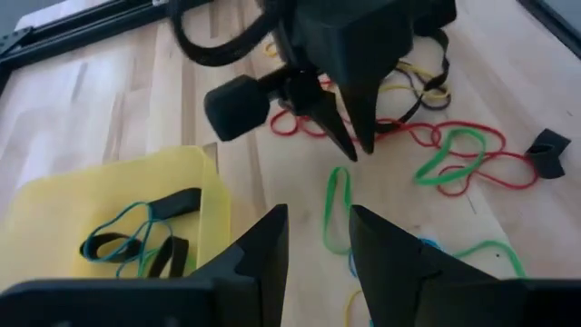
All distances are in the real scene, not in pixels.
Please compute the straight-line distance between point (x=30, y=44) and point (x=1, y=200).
~29.2 centimeters
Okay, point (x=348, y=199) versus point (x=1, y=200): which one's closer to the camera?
point (x=348, y=199)
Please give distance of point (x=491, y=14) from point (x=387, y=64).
~26.9 centimeters
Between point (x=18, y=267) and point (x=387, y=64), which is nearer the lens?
point (x=387, y=64)
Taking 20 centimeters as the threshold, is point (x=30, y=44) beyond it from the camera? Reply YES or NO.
YES
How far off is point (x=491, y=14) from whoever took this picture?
~32.0 centimeters
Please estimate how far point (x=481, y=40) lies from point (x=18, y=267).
~48.5 centimeters
